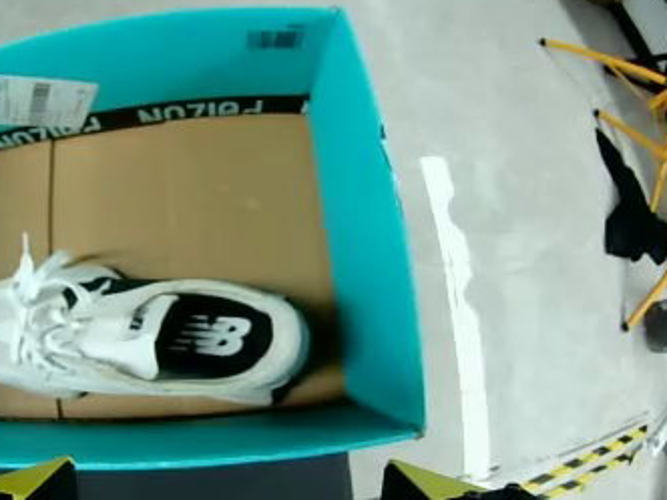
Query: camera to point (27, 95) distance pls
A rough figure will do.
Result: Approximately 268 mm.
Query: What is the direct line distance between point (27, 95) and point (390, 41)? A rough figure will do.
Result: Approximately 1461 mm.
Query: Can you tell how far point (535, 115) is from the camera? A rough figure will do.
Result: Approximately 1569 mm.
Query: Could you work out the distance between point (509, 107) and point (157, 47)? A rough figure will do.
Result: Approximately 1579 mm.
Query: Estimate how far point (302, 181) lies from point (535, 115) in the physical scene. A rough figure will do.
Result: Approximately 1558 mm.
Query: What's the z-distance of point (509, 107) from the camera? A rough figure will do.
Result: Approximately 1540 mm.
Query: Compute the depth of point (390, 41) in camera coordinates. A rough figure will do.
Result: Approximately 1481 mm.
